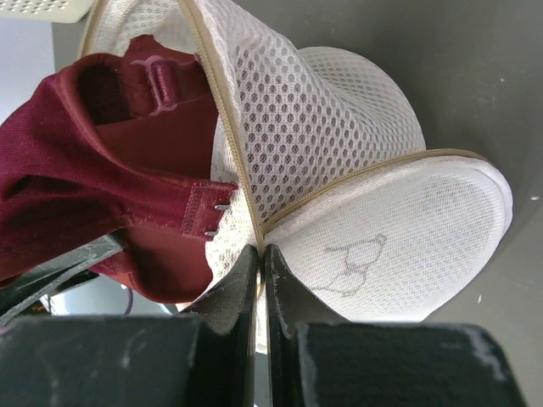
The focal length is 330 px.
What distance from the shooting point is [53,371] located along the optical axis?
3.1 centimetres

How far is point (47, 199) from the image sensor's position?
0.130 meters

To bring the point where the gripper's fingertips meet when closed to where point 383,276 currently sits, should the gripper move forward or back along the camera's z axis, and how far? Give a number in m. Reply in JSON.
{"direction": "forward", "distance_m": 0.023}

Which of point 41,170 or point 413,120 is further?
point 413,120

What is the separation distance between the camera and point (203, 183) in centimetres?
13.0

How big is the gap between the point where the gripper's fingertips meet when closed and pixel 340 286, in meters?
0.045

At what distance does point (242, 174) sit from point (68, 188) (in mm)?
72

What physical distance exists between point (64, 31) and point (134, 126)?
1.462 feet

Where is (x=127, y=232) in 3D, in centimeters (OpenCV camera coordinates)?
(-6.2, 1.1, 14.3)

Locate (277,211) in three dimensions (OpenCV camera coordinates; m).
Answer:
(0.003, 0.002, 0.140)

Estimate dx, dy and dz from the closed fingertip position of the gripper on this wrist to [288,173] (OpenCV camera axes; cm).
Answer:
(1.1, -3.4, -1.1)

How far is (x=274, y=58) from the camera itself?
130 mm

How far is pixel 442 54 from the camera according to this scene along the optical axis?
18.8cm

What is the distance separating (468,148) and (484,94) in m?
0.030

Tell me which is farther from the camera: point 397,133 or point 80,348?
point 397,133

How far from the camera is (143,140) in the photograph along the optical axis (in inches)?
5.13

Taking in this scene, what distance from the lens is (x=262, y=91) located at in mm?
128

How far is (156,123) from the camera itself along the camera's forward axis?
0.432ft

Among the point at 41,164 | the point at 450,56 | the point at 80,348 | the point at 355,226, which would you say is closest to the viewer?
the point at 80,348

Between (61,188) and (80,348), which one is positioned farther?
(61,188)

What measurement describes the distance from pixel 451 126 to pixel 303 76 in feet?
0.367

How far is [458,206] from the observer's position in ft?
0.561

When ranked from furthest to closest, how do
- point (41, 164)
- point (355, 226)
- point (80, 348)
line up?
point (355, 226)
point (41, 164)
point (80, 348)

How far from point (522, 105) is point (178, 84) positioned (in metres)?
0.174

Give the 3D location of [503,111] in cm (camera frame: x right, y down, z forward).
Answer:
(12.6, -5.1, 17.8)

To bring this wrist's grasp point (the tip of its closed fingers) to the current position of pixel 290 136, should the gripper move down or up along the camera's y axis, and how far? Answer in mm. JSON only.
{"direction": "up", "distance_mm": 48}

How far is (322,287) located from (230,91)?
0.099 m
